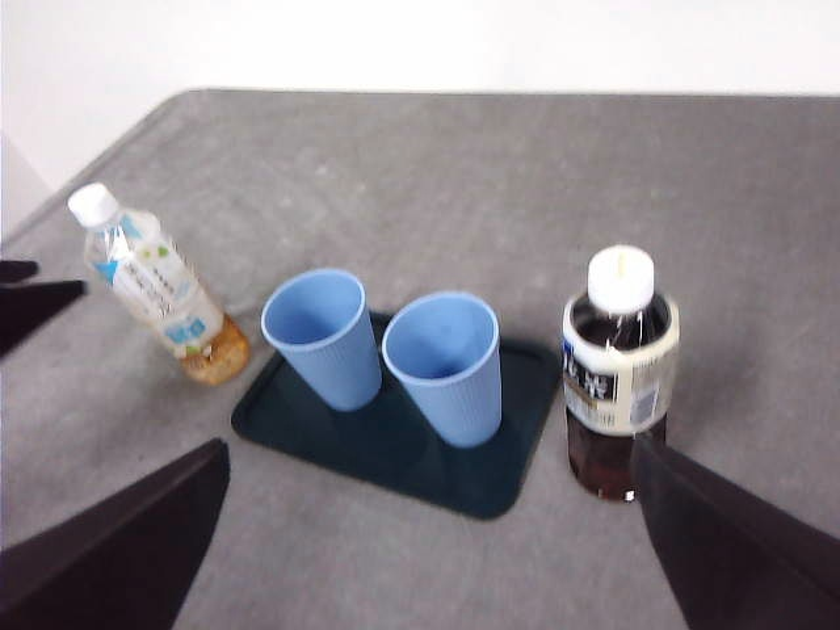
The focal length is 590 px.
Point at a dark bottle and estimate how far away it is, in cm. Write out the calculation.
Position in the image: (616, 368)
Edges: (562, 373), (675, 373)
Apparent span = 675 - 562 = 113 px
Real span ~ 5.9 cm
Distance = focal length * real span / apparent span = 590 * 5.9 / 113 = 30.8 cm
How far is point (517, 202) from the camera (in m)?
0.65
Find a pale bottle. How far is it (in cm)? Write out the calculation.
Position in the image: (159, 289)
Edges: (78, 189), (235, 373)
Apparent span = sqrt((235 - 78)**2 + (373 - 189)**2) = 242 px
Real span ~ 20.6 cm
Distance = focal length * real span / apparent span = 590 * 20.6 / 242 = 50.2 cm
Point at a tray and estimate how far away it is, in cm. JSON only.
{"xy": [394, 440], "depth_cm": 48.3}
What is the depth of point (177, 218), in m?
0.77
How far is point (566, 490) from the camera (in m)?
0.43
